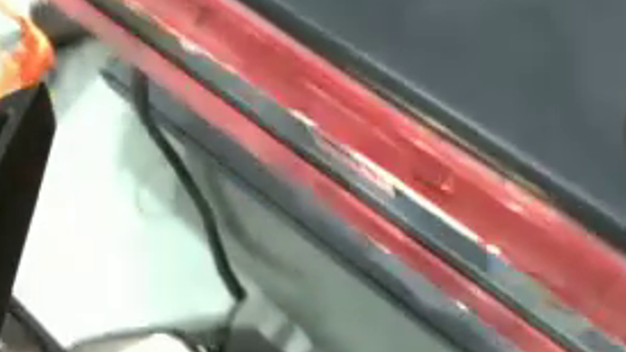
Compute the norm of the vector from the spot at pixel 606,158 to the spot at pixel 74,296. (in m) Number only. 1.220
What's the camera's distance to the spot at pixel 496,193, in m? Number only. 0.289
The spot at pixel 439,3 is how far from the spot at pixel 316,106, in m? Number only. 0.068
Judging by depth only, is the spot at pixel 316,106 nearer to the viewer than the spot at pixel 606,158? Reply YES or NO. NO
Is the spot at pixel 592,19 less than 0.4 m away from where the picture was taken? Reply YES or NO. YES
